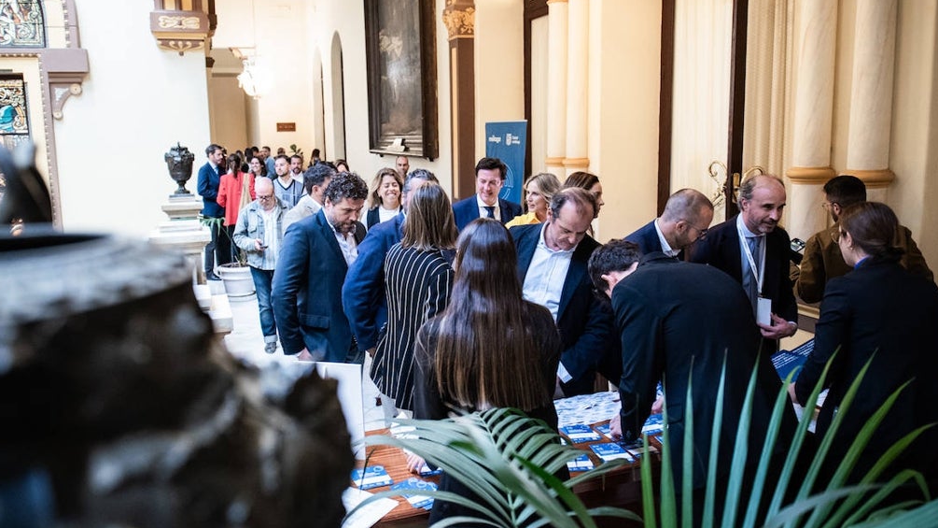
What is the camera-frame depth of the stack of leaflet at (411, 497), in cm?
240.2
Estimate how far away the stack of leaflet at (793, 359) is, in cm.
328.1
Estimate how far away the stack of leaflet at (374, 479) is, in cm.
251.0
